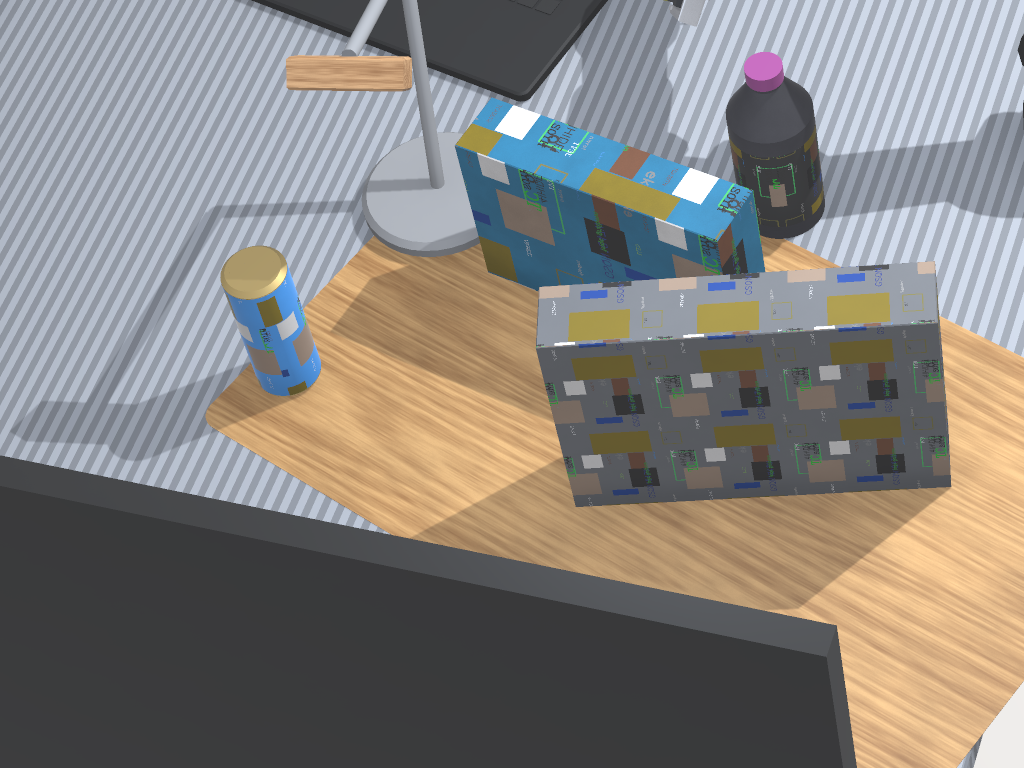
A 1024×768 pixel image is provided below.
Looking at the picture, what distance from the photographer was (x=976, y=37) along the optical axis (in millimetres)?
2564

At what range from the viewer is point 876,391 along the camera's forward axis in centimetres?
220.3

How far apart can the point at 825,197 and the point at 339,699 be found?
0.819 meters

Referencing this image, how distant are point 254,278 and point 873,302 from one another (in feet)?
1.623

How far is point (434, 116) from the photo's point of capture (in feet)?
8.190

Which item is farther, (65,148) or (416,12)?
(65,148)

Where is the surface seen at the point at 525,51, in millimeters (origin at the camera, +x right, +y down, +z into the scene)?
(12, -285, 2621)

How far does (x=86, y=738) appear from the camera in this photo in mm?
2004

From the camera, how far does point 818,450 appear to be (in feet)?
7.430

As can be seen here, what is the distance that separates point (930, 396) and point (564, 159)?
13.65 inches

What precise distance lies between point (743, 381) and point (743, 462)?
0.100 m

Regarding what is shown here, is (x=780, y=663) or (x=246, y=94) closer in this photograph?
(x=780, y=663)

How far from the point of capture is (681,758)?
5.729 feet

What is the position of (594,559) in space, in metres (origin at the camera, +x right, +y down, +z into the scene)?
(0.062, 0.133, 2.307)

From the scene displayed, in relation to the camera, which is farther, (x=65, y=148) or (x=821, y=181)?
(x=65, y=148)

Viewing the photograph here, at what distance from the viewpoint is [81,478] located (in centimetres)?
175.1

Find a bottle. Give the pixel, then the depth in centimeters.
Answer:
(776, 148), 237.9 centimeters

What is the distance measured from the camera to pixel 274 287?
7.703 feet
